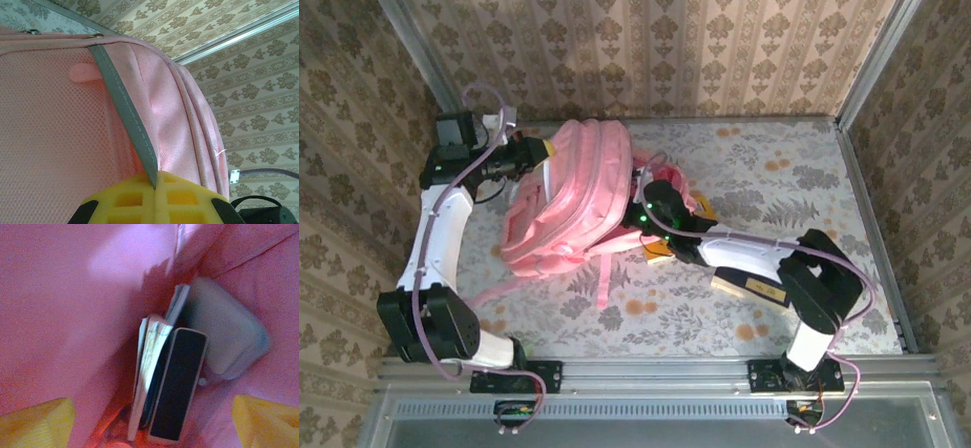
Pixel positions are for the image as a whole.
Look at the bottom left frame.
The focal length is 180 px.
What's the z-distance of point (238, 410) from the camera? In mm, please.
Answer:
89 millimeters
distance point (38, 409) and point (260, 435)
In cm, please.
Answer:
9.2 centimeters
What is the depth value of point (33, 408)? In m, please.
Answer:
0.079 meters
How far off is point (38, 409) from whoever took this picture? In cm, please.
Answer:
7.8 centimeters
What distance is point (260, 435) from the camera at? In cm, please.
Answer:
7.2 centimeters
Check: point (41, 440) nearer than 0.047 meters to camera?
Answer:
no
